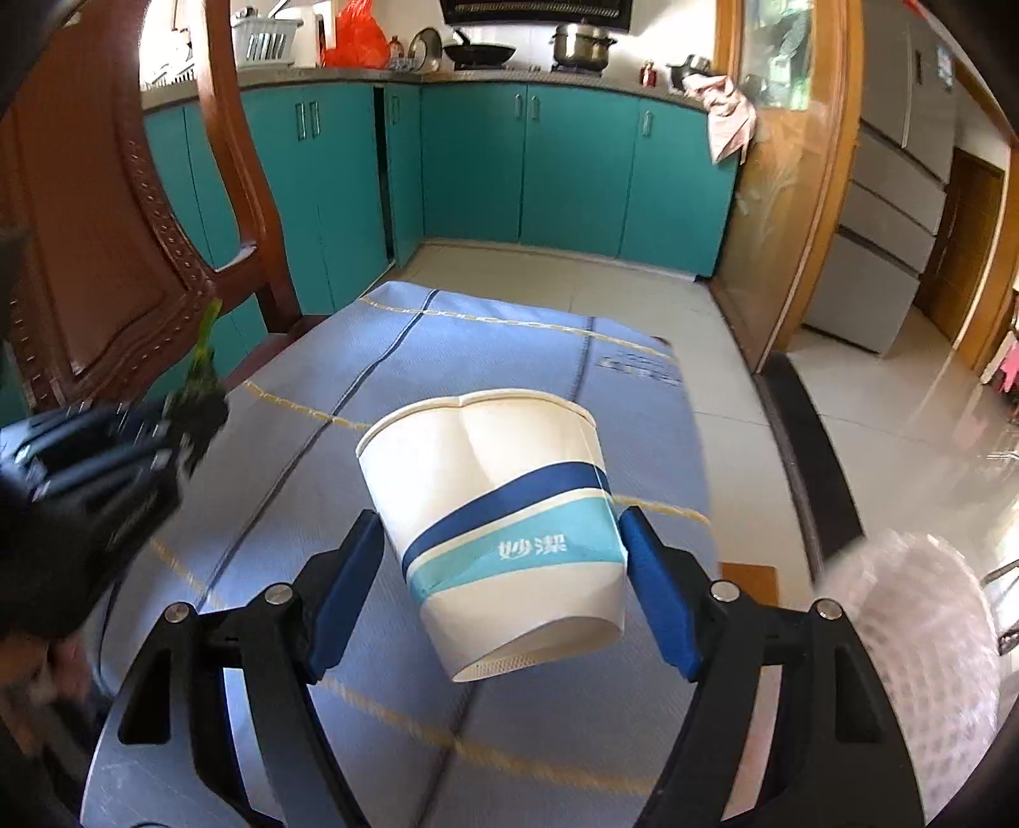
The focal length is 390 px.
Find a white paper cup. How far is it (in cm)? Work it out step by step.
Pixel: (490, 487)
Endpoints: (396, 554), (610, 499)
Span in the image = √((610 − 396)² + (554 − 499)²) = 221 px
True span ≈ 6.6 cm
Depth = focal length × true span / span in the image = 390 × 6.6 / 221 = 11.6 cm
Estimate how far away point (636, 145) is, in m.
1.146
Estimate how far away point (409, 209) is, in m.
1.349
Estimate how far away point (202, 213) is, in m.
0.478
